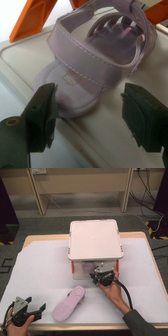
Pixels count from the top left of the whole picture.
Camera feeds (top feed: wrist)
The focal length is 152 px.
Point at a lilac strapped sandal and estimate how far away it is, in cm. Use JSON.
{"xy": [96, 66], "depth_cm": 9.0}
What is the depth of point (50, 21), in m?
0.223
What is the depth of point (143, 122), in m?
0.076
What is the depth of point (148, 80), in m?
0.173
